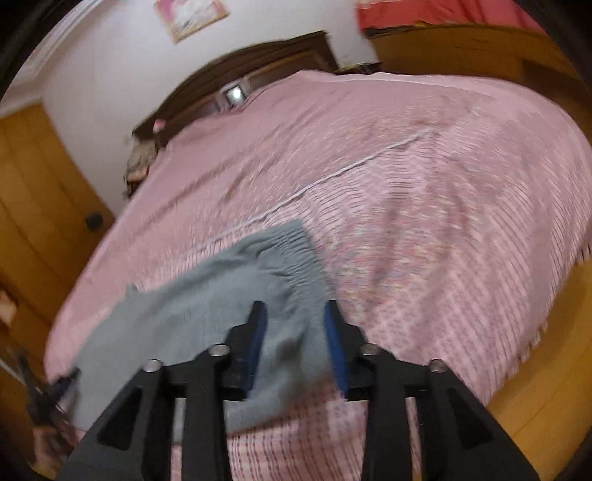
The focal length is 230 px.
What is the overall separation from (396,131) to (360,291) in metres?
0.262

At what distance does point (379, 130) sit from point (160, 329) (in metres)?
0.410

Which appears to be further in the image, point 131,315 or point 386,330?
point 131,315

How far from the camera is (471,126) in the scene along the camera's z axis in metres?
0.230

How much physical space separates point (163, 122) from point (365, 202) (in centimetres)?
263.5

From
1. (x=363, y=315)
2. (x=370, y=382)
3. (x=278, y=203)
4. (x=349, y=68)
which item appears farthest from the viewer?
(x=349, y=68)

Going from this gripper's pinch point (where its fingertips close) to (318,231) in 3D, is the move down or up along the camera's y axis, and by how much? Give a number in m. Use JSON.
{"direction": "up", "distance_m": 0.055}

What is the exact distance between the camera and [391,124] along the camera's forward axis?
309 mm

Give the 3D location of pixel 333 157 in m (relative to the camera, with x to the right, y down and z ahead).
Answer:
(0.055, -0.132, 0.302)

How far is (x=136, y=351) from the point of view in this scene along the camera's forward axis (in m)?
0.214

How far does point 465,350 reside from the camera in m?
0.107

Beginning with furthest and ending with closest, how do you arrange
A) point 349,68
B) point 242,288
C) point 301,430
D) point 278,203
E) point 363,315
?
point 349,68, point 278,203, point 242,288, point 363,315, point 301,430

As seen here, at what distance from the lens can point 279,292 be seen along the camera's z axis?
0.614ft

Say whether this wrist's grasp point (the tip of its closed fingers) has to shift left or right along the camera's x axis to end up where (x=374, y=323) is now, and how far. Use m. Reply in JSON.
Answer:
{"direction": "right", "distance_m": 0.056}

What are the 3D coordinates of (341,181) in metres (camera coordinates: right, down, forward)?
(0.055, -0.081, 0.256)

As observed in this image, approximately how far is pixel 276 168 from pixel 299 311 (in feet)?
0.873

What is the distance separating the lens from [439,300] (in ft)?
0.463

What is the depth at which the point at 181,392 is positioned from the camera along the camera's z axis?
6.4cm

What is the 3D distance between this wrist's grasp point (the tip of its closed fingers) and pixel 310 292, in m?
0.050

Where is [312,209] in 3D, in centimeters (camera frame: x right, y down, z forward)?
(2.0, -4.5, 24.9)

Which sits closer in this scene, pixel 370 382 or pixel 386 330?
pixel 370 382

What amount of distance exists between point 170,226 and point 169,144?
1926 millimetres

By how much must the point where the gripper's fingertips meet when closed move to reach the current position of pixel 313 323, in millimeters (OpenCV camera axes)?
(13, 16, 29)

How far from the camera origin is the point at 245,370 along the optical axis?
0.072 meters

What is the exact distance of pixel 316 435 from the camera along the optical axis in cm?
11.1

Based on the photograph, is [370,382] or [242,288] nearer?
[370,382]

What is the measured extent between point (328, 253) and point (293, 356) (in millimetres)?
94
